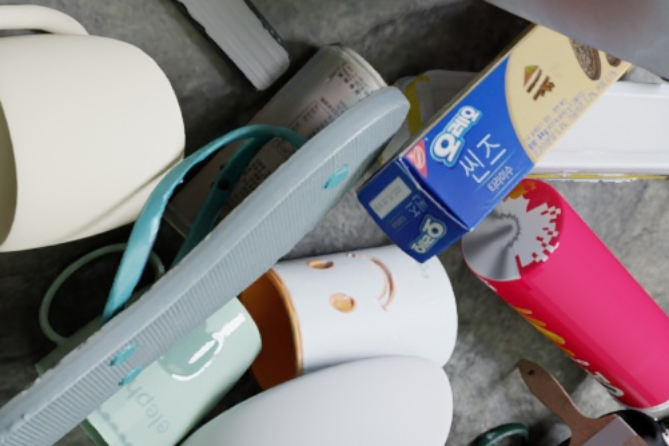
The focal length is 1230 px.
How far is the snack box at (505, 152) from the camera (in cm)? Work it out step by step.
Edges: (388, 237), (581, 43)
True size ≈ 15.1 cm
Size in pixels = √((581 − 388)² + (237 − 43)²) = 274 px
Depth = focal length × true size / size in pixels = 1230 × 15.1 / 274 = 67.8 cm
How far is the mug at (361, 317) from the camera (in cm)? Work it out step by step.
Edges: (256, 325), (456, 300)
True size ≈ 11.8 cm
Size in pixels = √((456 − 256)² + (325 − 300)²) = 202 px
Depth = focal length × true size / size in pixels = 1230 × 11.8 / 202 = 71.9 cm
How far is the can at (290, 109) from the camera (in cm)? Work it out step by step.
Edges: (165, 215), (364, 58)
True size ≈ 13.9 cm
Size in pixels = √((364 − 165)² + (215 − 58)²) = 253 px
Depth = focal length × true size / size in pixels = 1230 × 13.9 / 253 = 67.6 cm
